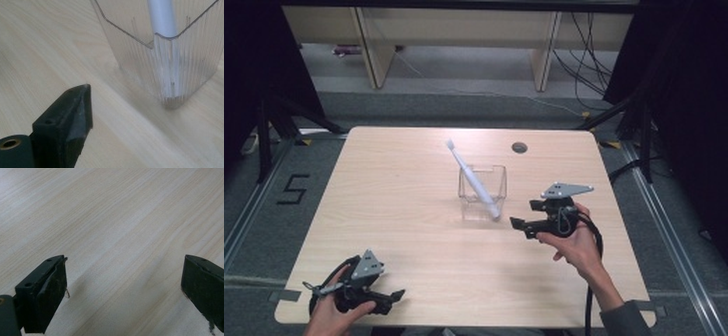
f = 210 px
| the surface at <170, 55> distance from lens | 145 millimetres |
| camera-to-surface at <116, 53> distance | 240 millimetres |
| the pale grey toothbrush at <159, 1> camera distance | 194 millimetres |
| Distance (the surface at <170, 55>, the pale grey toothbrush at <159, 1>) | 77 millimetres |
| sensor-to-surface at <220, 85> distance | 220 millimetres |
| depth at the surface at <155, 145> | 201 millimetres |
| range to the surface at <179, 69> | 162 millimetres |
